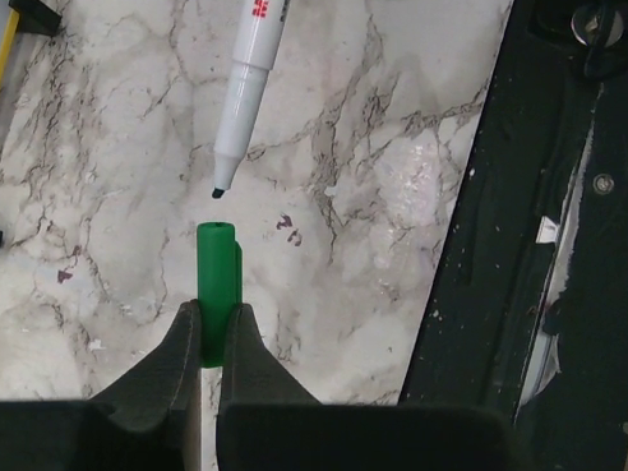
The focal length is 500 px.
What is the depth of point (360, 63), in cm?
30.9
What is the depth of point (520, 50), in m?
0.306
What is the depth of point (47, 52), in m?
0.317
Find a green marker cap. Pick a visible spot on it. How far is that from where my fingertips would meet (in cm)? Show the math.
Where the fingertips would meet: pixel (220, 315), depth ≈ 14.9 cm
Green marker cap: pixel (217, 285), depth ≈ 14.0 cm
Ahead = object depth − fingertip depth = 14.0 − 14.9 = -0.9 cm
Right of the fingertips ≈ 0.0 cm
Down from the fingertips ≈ -1.0 cm
Straight-line distance = √(ahead² + right² + down²) = √((-0.9)² + 0.0² + (-1.0)²) = 1.3 cm
